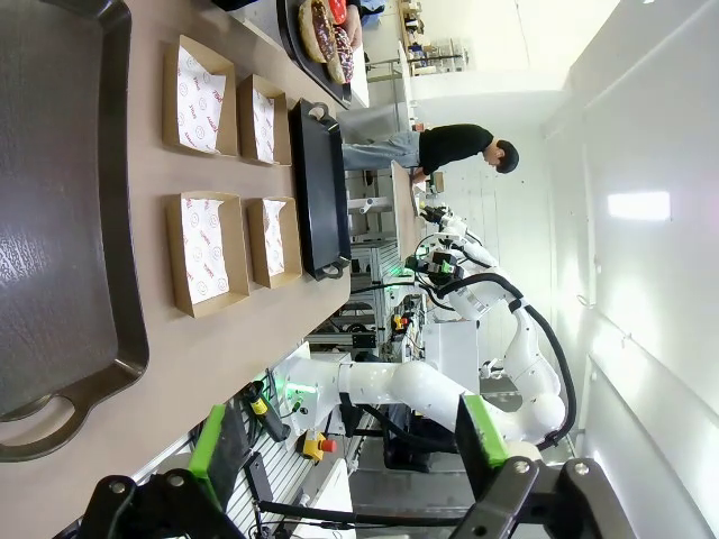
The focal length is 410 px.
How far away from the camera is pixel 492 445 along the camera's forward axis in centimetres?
10.0

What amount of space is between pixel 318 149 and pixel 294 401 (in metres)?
0.627

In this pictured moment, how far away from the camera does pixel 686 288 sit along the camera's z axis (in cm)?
198.9

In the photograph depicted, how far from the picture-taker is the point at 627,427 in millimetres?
2652

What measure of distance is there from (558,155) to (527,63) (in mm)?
1167

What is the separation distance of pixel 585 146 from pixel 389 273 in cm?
258.7

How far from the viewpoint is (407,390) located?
940 mm

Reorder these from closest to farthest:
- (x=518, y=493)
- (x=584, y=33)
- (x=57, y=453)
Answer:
(x=518, y=493) → (x=57, y=453) → (x=584, y=33)

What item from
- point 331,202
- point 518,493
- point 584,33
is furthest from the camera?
point 584,33

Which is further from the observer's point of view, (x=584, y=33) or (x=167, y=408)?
(x=584, y=33)

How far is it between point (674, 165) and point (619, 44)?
45.65 inches

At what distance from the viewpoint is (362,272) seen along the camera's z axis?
8.347 ft

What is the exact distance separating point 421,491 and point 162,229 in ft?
13.622

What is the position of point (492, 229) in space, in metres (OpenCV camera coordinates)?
(1.630, -0.549, 4.755)

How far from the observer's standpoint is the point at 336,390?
3.307ft

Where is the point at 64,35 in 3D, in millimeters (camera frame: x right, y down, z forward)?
(-275, -224, 259)

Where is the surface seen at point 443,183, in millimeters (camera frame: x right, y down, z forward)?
(1036, -1117, 4835)

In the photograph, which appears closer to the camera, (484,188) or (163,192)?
(163,192)

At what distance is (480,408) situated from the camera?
0.392 ft

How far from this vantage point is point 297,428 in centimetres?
102.6

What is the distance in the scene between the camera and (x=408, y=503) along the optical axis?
3662 millimetres

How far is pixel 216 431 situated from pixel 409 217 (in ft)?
8.598

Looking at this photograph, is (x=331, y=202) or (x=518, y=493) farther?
(x=331, y=202)
